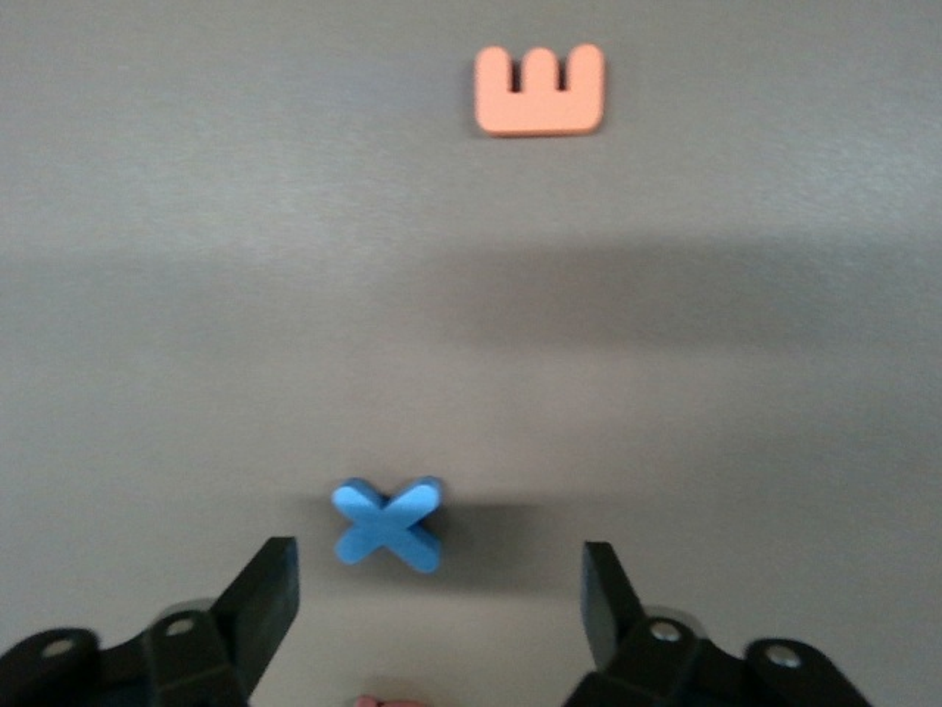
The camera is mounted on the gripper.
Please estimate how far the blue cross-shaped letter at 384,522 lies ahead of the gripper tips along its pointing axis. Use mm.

Roughly 10 millimeters

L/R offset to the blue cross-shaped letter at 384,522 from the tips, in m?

Left: 0.017 meters

